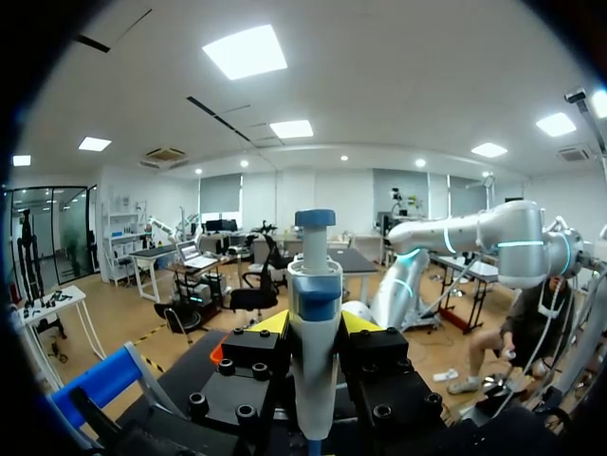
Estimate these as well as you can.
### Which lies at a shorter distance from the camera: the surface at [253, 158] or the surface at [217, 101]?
the surface at [217, 101]

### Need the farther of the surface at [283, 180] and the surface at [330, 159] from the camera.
the surface at [283, 180]

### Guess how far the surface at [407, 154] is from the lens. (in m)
about 3.62 meters

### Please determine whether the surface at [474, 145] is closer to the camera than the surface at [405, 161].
yes

